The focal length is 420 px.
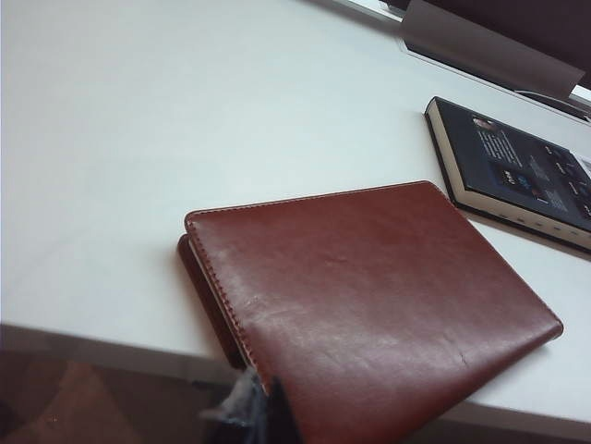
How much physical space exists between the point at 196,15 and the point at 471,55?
1.684 feet

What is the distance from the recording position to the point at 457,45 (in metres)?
0.74

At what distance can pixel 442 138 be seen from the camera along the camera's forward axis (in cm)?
44.6

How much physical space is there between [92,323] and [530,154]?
462 millimetres

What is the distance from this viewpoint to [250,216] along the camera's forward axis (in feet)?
0.82

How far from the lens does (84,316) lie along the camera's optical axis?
0.20 m

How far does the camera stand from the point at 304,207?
0.894 feet

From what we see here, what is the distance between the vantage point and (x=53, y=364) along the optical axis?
194 millimetres

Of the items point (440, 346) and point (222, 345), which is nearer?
point (222, 345)

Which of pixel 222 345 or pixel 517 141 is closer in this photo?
pixel 222 345

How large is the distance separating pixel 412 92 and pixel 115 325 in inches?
18.47

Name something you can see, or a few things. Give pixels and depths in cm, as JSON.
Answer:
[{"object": "red book", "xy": [369, 305], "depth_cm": 23.4}]

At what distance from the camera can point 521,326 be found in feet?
0.88

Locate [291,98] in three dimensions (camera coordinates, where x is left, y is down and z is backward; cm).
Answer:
(1.2, -12.4, -41.6)

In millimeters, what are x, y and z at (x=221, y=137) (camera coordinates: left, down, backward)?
(65, -68, -331)

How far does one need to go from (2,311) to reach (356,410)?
0.537 feet

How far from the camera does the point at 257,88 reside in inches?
15.96

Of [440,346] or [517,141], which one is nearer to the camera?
[440,346]
